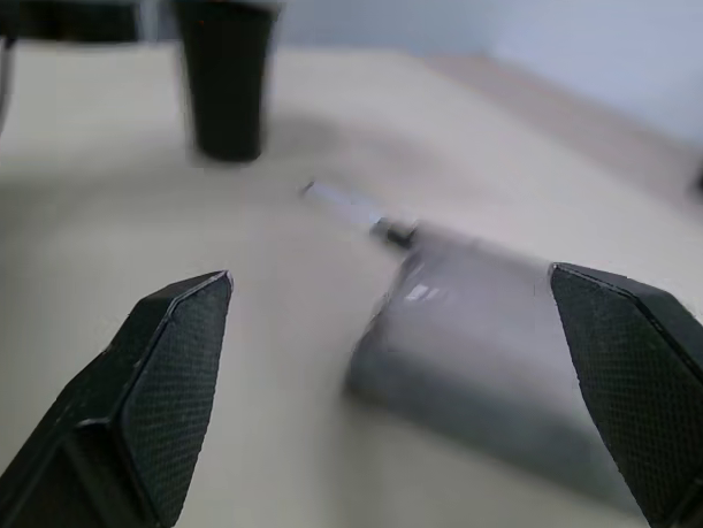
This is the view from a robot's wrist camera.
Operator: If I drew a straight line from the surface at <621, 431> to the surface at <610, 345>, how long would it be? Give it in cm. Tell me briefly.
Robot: Somewhere around 1.4 cm.
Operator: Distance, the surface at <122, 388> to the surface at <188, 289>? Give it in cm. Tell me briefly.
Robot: Roughly 2.5 cm.
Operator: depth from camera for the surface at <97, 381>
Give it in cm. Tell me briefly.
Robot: Roughly 6.1 cm from the viewpoint.
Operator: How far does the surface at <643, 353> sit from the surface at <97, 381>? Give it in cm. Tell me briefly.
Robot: Looks like 8.0 cm.
